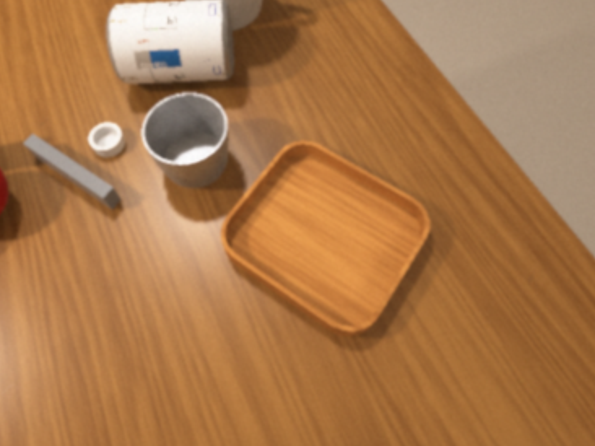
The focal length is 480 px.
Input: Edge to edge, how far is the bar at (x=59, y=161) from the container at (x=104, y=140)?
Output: 2.3 centimeters
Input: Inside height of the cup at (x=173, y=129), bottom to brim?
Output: 5.0 centimeters
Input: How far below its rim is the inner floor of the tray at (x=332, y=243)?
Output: 1.6 centimeters
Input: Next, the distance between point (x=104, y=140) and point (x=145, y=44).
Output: 9.9 centimeters
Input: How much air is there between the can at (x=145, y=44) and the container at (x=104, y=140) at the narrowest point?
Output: 4.3 centimeters
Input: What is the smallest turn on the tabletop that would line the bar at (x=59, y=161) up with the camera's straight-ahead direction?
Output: 60 degrees
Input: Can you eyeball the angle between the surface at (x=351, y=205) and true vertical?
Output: 90 degrees
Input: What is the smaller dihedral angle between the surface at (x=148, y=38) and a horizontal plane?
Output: 37 degrees
